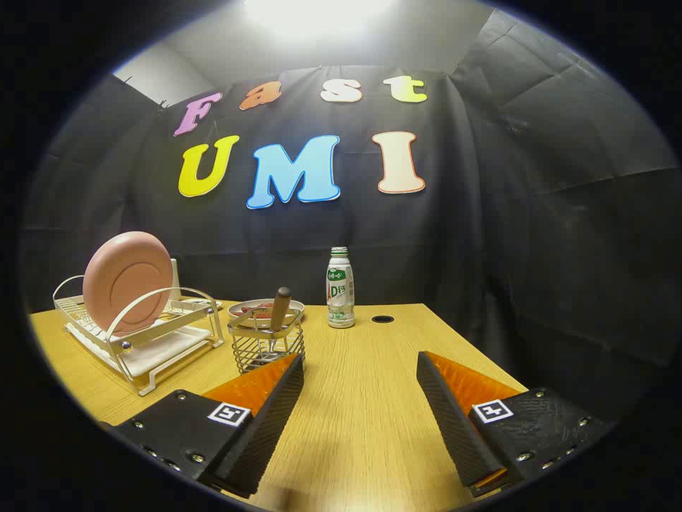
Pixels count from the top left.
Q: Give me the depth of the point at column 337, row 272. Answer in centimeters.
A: 51.5 centimetres
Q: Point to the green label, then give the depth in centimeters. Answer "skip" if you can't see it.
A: column 340, row 288, 51.2 centimetres
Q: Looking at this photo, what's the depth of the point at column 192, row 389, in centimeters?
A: 20.6 centimetres
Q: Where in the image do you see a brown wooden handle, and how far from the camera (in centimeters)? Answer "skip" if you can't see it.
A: column 278, row 313, 21.9 centimetres
